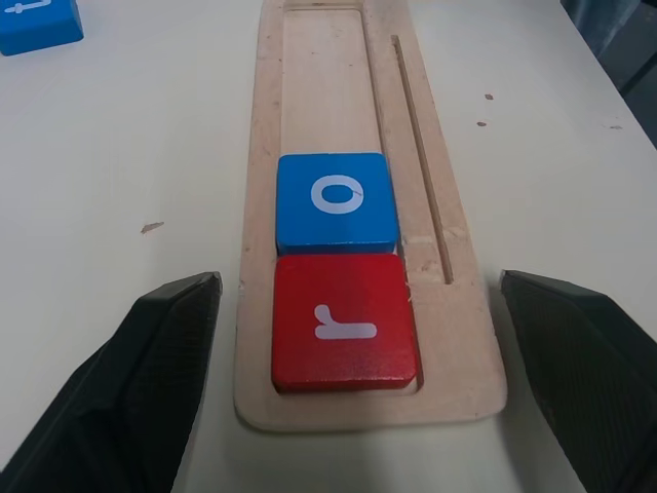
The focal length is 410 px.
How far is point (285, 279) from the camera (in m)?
0.097
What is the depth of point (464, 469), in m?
0.086
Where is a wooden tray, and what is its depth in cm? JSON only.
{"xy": [343, 86], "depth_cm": 14.7}
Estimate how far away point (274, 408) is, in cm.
8.7
